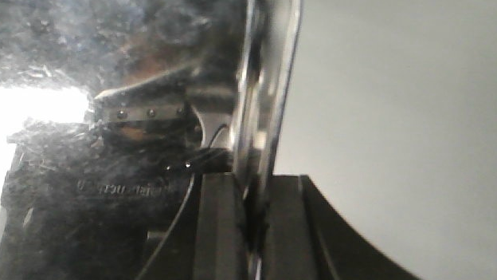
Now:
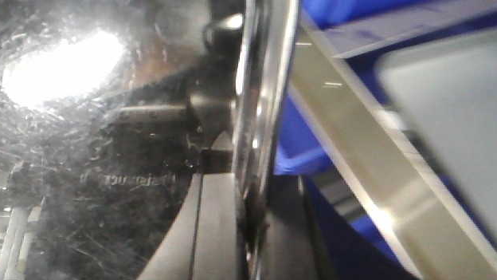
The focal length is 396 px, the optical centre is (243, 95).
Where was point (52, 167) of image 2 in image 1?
[51, 166]
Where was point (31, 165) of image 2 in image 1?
[30, 164]
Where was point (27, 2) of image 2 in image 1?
[26, 0]
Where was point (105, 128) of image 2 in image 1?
[104, 127]
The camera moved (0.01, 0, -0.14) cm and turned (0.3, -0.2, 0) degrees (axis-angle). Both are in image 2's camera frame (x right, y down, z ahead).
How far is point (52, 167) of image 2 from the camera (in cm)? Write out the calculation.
Same point in image 1: (51, 166)
Lens distortion: small
Without the rotation = (51, 166) rotated by (-0.3, 0.2, 0) degrees = (53, 168)
Disparity in x = 53 - 52 = 1 px, too small to triangulate
Estimated depth ≈ 13.6 cm
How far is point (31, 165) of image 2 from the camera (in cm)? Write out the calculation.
Same point in image 1: (30, 164)
Lens distortion: small
Without the rotation = (30, 164) rotated by (-0.3, 0.2, 0) degrees = (32, 166)
Disparity in x = 32 - 31 = 1 px, too small to triangulate
Estimated depth ≈ 13.6 cm
